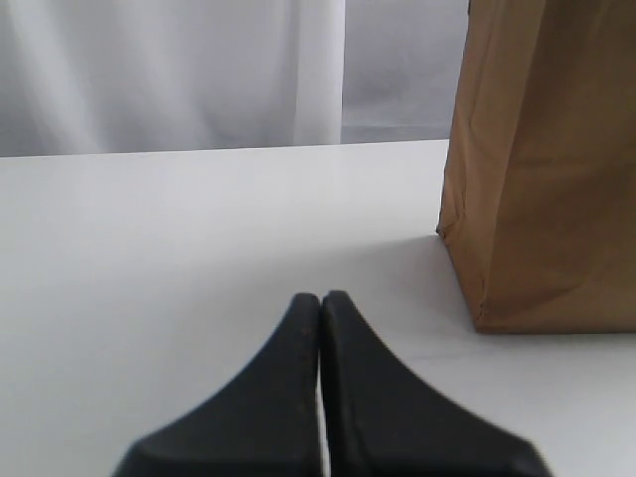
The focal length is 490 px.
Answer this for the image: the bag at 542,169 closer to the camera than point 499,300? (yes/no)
Yes.

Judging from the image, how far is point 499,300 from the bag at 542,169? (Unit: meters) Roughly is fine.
0.10 m.

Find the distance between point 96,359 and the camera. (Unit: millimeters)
352 mm.

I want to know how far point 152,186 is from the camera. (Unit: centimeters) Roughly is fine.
57 cm.

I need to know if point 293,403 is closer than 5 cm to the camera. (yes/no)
No.

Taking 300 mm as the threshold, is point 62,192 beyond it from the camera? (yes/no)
Yes.

